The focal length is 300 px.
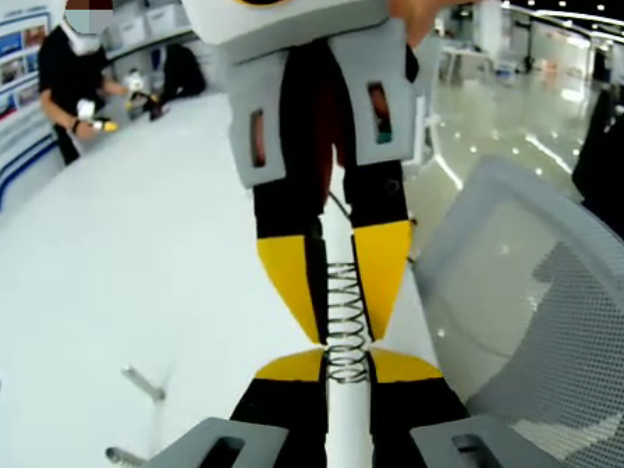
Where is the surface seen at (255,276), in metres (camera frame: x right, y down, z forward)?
(-0.068, 0.051, 0.350)

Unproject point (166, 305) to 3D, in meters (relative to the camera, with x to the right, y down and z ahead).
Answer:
(-0.178, 0.089, 0.322)

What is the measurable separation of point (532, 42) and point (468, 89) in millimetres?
2040

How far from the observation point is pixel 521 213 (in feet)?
0.687

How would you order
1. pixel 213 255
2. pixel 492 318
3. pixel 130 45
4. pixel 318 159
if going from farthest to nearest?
pixel 130 45, pixel 213 255, pixel 492 318, pixel 318 159

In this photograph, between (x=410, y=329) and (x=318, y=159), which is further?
(x=410, y=329)

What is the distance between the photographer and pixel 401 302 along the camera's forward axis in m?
0.295

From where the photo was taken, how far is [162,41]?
5.566ft

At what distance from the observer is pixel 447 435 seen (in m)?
0.049

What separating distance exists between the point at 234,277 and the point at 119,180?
545mm

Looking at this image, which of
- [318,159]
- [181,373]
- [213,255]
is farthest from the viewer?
[213,255]

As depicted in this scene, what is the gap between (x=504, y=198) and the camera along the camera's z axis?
0.226 m

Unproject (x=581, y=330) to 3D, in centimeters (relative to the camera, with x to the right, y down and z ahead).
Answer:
(19.7, 7.9, 14.3)

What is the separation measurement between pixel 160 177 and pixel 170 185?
73 mm

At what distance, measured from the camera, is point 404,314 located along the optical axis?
0.929 feet

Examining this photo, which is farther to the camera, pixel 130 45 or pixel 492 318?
pixel 130 45

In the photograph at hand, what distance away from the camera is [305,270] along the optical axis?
10.8 cm

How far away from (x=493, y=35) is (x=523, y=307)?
20.139ft

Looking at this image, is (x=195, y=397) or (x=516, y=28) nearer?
(x=195, y=397)

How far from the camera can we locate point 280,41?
9.9 cm

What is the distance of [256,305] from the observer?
0.314 metres

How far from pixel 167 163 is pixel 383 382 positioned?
754 mm

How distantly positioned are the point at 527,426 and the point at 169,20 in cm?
269.0
